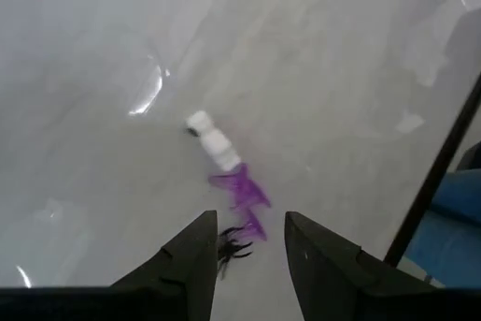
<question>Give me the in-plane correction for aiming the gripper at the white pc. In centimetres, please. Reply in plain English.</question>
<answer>To aim the arm at the white pc, jog it 1.7 cm to the left and 1.5 cm up.</answer>
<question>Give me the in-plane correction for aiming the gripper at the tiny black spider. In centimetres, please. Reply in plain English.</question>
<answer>To aim the arm at the tiny black spider, jog it 0.6 cm to the left and 5.1 cm down.</answer>
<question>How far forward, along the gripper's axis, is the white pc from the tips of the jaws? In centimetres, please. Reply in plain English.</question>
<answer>The fingertips would draw even with the white pc after a forward move of 5.7 cm.</answer>
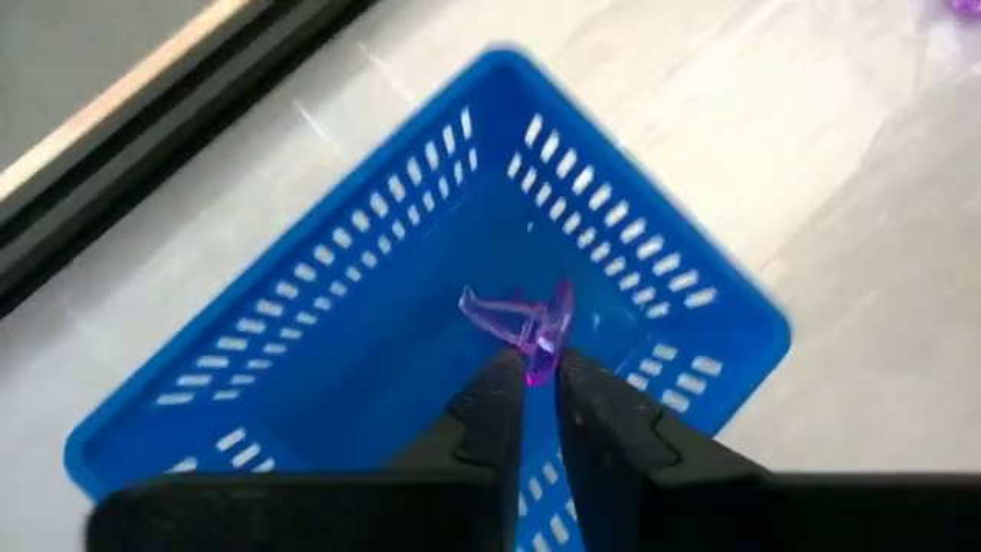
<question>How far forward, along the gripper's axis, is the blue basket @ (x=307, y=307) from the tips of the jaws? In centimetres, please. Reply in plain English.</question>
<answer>The fingertips would draw even with the blue basket @ (x=307, y=307) after a forward move of 4.8 cm.</answer>
